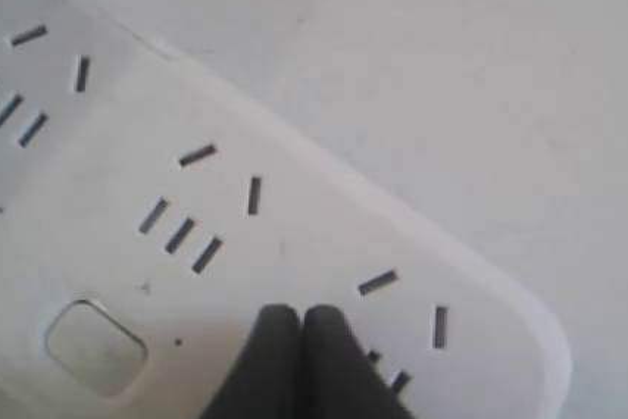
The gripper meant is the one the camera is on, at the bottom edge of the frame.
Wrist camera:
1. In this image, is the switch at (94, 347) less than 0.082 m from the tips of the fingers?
Yep.
